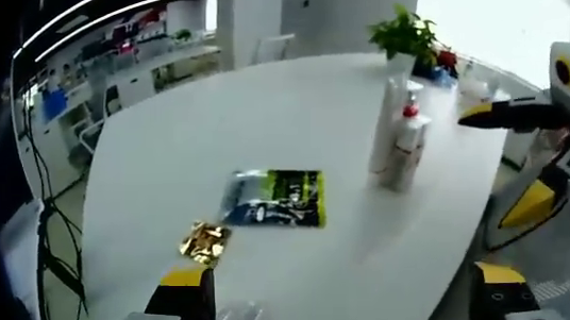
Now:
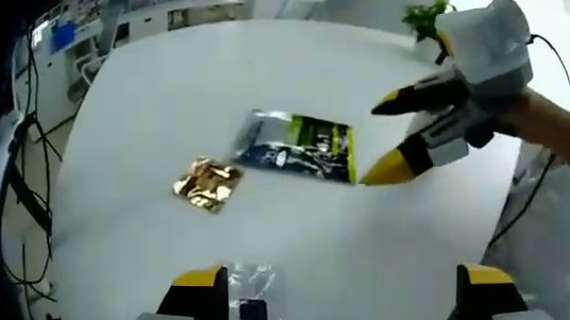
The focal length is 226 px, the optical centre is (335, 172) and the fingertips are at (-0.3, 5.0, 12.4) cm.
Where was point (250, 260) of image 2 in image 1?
[243, 300]
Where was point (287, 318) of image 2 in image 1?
out of view
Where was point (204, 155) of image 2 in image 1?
[199, 220]
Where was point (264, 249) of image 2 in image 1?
[253, 290]
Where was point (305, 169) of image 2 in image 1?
[280, 220]
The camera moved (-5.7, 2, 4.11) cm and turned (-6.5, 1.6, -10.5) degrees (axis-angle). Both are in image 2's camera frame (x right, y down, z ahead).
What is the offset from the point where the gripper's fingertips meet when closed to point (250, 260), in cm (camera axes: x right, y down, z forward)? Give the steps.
Match in image 1: (243, 300)
Lens distortion: too large to triangulate
Depth ≈ 17.6 cm
Right of the camera ≈ -7.5 cm
Down from the camera ≈ 7.7 cm
From the fingertips = (right, down, depth) − fingertips = (-7.5, 7.7, 17.6) − (-0.3, 5.0, 12.4) = (-7.2, 2.7, 5.2) cm
Would the fingertips close on that exact spot? no
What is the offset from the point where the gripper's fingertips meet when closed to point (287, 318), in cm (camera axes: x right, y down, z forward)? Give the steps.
Match in image 1: out of view, so can't triangulate
Depth ≈ 15.0 cm
Right of the camera ≈ -3.9 cm
Down from the camera ≈ 11.6 cm
From the fingertips = (right, down, depth) − fingertips = (-3.9, 11.6, 15.0) − (-0.3, 5.0, 12.4) = (-3.6, 6.6, 2.6) cm
Would the fingertips close on that exact spot? no
